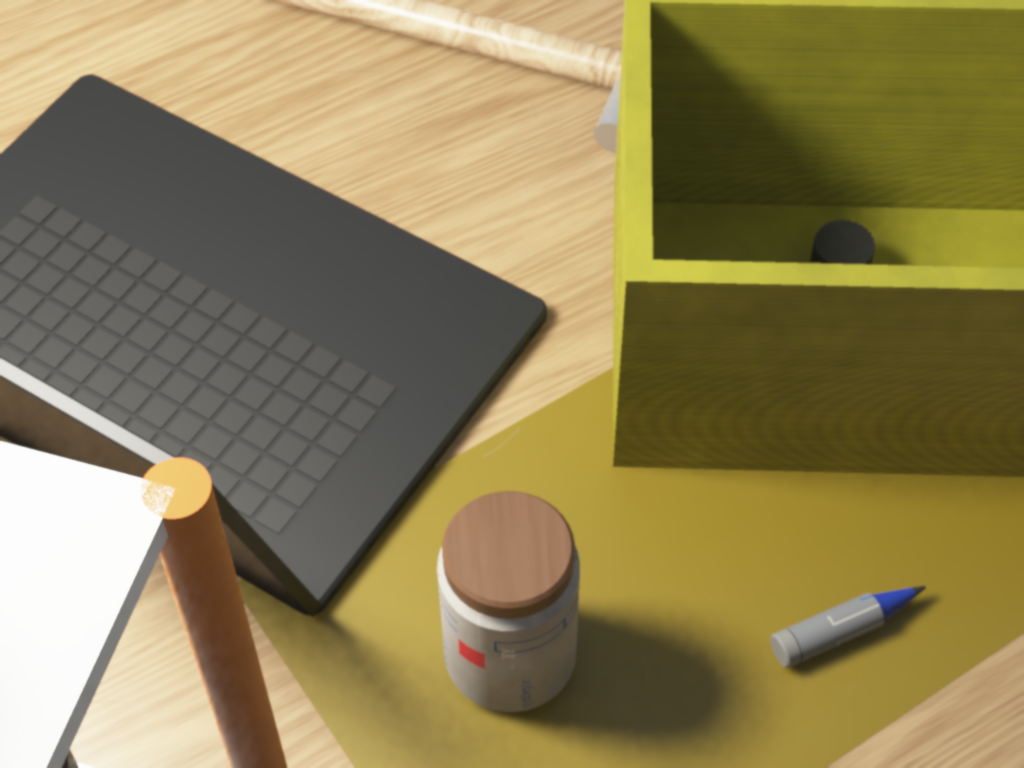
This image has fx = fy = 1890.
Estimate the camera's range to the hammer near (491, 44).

119.8cm

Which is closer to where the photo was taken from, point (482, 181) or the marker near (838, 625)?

the marker near (838, 625)

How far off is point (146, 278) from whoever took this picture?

110.3cm

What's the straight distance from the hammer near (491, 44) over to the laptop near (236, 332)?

26.3cm

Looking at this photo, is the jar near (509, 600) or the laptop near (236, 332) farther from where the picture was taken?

the laptop

